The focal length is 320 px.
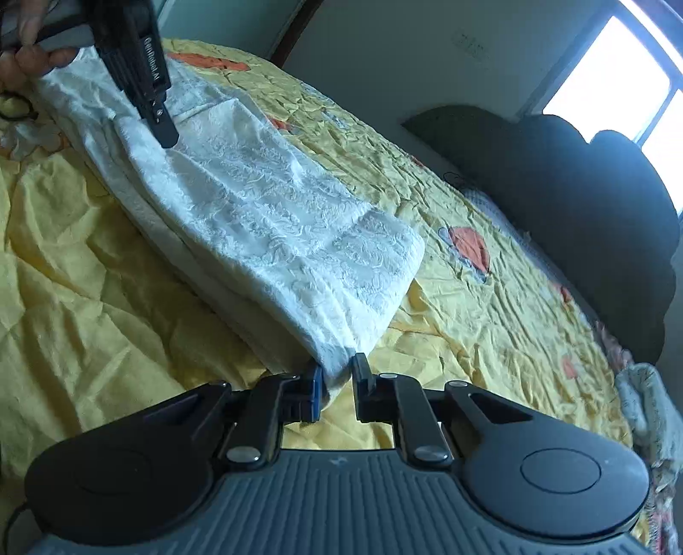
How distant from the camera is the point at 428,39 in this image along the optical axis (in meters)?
1.093

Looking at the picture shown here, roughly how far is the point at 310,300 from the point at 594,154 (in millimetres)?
1579

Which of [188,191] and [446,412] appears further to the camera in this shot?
[188,191]

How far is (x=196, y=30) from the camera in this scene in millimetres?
813

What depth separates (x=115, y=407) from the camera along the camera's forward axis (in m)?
0.092

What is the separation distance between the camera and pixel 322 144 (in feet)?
1.348

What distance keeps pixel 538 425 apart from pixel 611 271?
1.759m

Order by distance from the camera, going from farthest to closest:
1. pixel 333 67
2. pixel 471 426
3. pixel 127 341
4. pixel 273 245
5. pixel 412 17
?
pixel 333 67 → pixel 412 17 → pixel 273 245 → pixel 127 341 → pixel 471 426

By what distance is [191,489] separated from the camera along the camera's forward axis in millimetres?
44

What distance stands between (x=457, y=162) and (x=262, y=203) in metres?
1.339

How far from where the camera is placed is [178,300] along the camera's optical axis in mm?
146

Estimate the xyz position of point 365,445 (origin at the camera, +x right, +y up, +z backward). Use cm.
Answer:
(1.3, -7.9, -14.5)

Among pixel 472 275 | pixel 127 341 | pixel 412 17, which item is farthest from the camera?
pixel 412 17

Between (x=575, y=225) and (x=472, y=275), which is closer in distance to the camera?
(x=472, y=275)

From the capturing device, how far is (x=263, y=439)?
0.061m

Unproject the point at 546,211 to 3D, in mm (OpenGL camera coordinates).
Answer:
(958, 347, -1224)

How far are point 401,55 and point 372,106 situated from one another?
0.298m

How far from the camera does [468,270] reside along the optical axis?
0.375 m

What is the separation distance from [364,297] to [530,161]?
4.647 feet

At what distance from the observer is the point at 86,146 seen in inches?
5.85

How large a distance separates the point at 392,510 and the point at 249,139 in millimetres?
290

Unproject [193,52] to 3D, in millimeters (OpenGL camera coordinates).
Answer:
(-288, 463, -458)

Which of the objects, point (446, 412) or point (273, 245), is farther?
point (273, 245)
